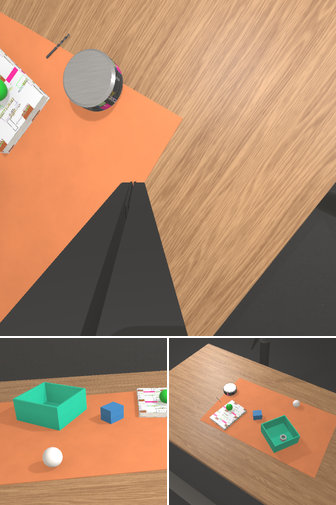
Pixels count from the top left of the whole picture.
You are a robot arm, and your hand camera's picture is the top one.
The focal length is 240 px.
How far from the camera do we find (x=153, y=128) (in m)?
0.361

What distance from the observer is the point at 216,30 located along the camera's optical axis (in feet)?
1.123

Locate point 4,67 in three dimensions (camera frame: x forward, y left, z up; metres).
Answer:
(0.400, 0.274, 0.168)

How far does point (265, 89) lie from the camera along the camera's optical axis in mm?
329

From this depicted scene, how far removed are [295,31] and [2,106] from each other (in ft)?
1.512

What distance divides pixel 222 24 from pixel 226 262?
0.336 m

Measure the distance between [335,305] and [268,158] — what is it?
914 mm

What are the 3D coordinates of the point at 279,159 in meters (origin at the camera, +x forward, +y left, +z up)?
(0.325, -0.150, 0.011)

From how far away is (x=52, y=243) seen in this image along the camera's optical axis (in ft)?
1.310

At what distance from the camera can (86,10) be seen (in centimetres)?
38.6

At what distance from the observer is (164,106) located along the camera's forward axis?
1.177ft

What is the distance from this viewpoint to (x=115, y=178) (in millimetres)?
374

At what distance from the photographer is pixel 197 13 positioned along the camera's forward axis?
1.142ft

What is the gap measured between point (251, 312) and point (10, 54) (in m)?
1.128

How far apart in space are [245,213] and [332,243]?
2.583ft

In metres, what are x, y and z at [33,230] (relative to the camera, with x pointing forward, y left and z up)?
(0.407, 0.229, -0.107)

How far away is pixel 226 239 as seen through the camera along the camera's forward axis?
0.340 m
